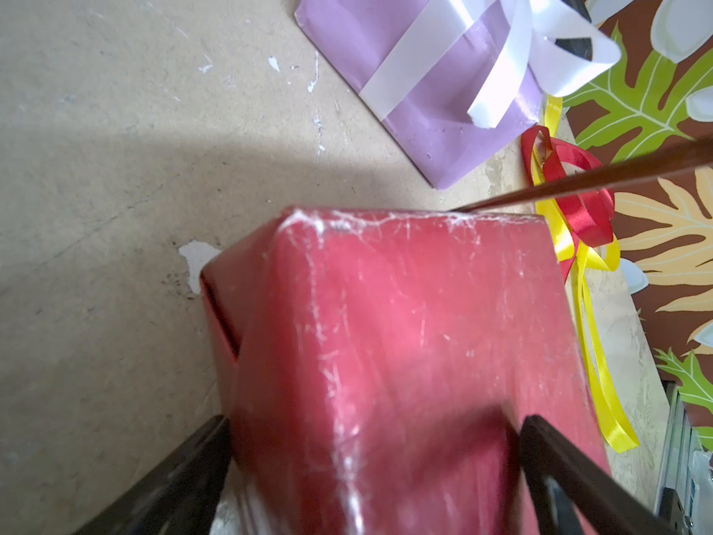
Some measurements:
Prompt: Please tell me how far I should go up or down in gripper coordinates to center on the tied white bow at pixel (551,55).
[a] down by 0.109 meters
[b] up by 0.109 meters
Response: [b] up by 0.109 meters

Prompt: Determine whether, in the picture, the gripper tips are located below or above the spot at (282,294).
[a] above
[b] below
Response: [b] below

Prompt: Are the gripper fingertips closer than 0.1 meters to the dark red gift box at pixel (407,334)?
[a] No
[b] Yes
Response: [b] Yes

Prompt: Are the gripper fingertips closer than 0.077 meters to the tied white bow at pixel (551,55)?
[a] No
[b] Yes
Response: [a] No

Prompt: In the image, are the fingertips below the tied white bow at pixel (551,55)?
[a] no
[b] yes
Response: [b] yes

